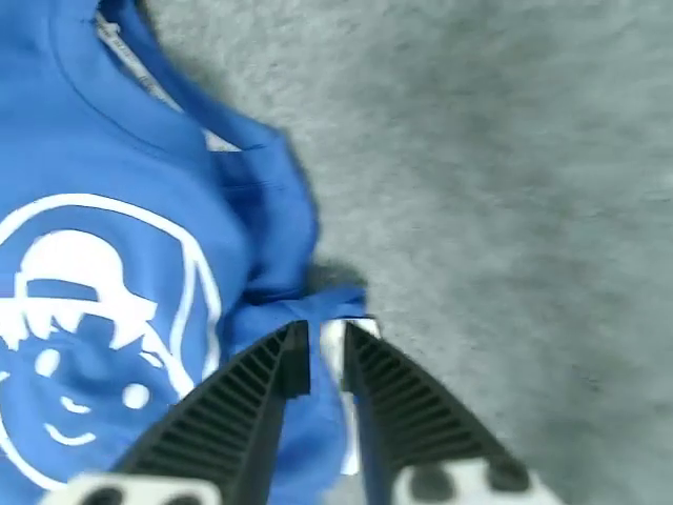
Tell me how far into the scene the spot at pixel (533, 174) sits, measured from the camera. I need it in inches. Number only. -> 9.2
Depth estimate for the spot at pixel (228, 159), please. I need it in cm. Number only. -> 23.5
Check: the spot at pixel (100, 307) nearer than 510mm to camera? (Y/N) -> Y.
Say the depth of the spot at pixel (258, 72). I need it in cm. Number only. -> 23.9
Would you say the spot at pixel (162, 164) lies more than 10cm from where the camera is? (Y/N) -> Y.
